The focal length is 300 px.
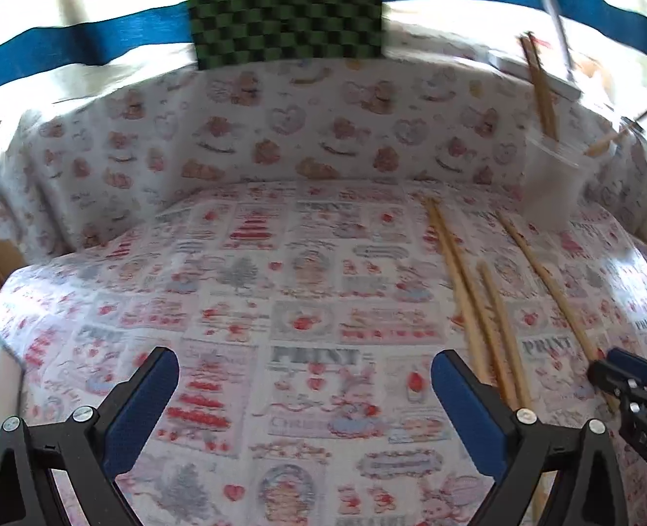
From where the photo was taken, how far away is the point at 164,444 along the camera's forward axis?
0.427ft

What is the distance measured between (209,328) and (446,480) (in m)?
0.176

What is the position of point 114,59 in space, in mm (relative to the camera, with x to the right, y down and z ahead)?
(-240, -242, 228)

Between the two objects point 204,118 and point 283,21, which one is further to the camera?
point 204,118

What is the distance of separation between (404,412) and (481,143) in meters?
0.303

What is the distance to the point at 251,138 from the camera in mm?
292

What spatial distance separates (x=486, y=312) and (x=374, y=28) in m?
0.249

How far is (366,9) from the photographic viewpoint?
0.185m

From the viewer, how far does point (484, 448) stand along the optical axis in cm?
6.5

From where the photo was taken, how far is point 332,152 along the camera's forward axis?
0.310 metres

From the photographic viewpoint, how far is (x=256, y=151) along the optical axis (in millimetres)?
303

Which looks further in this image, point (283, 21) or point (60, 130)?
point (60, 130)

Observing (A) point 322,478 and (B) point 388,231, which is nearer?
(A) point 322,478

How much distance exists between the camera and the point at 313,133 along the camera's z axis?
293mm

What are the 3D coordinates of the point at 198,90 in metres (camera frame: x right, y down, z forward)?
(-0.122, -0.174, 0.246)

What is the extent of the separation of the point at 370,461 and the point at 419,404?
0.143ft

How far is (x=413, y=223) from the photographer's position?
0.280 meters

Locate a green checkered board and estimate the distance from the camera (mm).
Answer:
(284, 10), 184 mm
